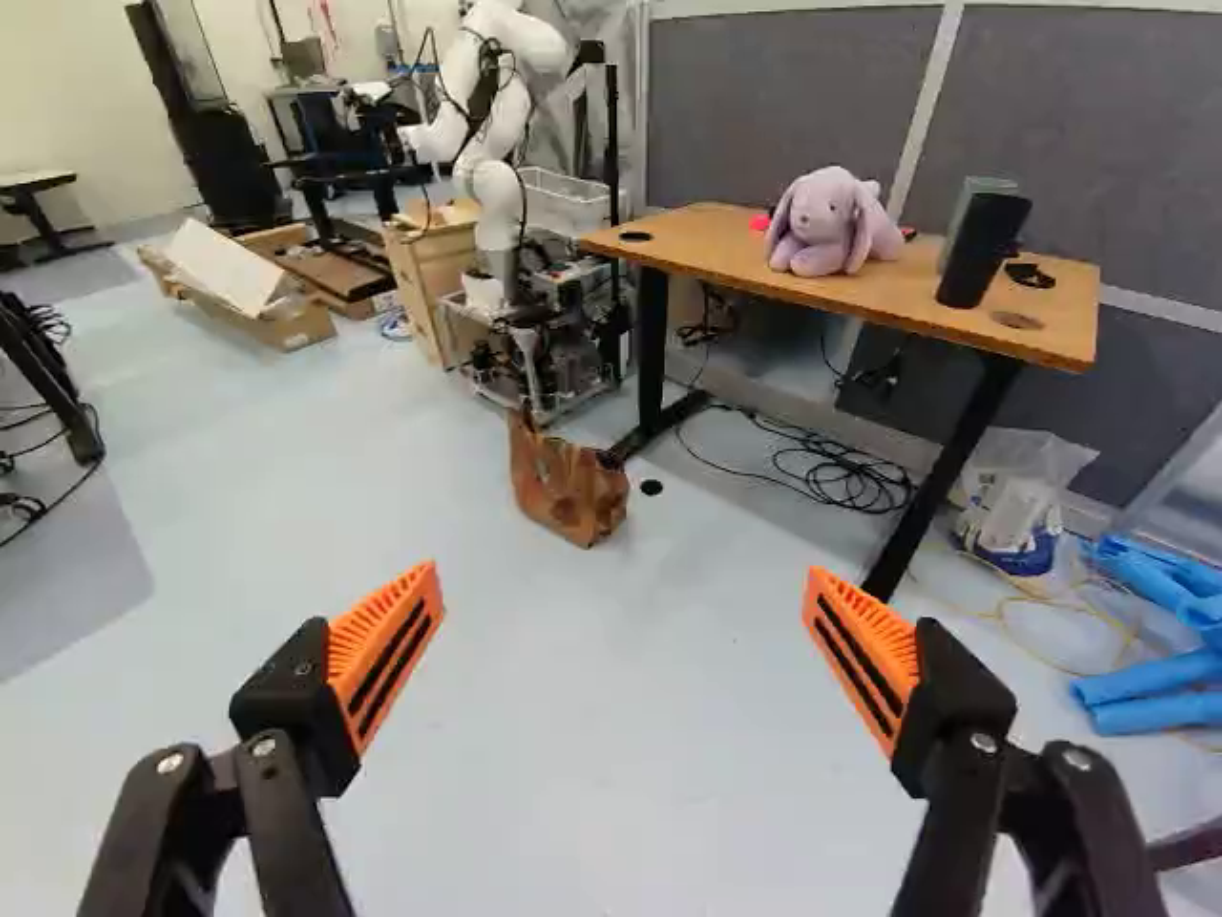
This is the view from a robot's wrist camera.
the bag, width roughly 37.3 cm
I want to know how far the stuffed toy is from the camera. roughly 82.4 cm
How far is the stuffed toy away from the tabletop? roughly 31.5 cm
